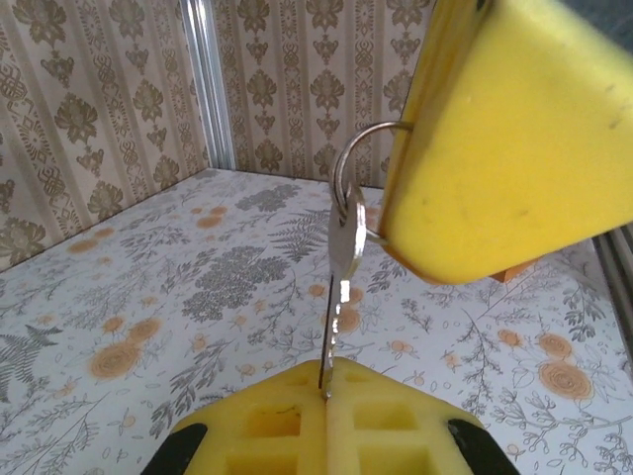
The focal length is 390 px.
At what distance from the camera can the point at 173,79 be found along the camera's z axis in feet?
2.383

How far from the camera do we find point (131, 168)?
67.5 centimetres

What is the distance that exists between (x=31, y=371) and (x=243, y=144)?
1.953ft

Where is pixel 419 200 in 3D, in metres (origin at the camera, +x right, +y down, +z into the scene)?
(0.014, -0.005, 0.055)

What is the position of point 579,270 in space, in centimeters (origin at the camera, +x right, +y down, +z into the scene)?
(30.6, 3.8, 45.0)

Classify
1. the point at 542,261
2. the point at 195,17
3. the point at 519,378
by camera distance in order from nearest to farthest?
the point at 519,378
the point at 542,261
the point at 195,17

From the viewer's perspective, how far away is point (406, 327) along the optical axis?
1.255ft

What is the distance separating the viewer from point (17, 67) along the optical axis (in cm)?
49.3

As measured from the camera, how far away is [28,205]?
0.531 meters

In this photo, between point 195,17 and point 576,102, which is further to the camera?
point 195,17

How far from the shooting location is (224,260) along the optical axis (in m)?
0.506

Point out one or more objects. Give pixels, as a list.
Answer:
- key [345, 247]

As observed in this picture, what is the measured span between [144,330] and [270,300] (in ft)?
0.435

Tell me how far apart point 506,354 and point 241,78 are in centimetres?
68.0

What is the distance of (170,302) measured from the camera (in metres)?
0.434

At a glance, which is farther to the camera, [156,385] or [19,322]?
[19,322]

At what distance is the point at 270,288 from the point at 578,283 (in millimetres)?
349

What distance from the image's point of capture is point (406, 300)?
0.420 m
